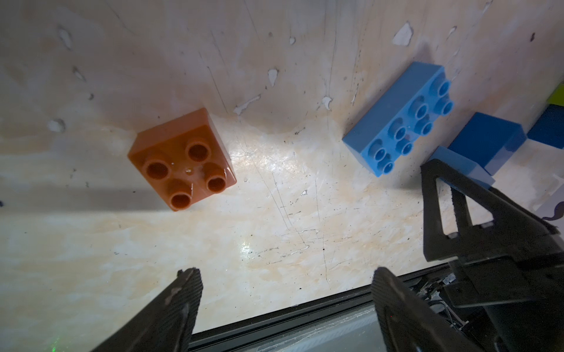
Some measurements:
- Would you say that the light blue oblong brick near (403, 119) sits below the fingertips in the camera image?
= no
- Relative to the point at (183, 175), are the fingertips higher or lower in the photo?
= lower
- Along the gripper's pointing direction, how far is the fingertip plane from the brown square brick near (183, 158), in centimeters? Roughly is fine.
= 1
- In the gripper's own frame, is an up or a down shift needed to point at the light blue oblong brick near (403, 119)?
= up
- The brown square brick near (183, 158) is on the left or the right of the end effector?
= left
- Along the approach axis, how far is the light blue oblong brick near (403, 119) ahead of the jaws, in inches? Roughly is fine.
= 2
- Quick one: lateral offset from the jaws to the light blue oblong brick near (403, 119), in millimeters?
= 71 right
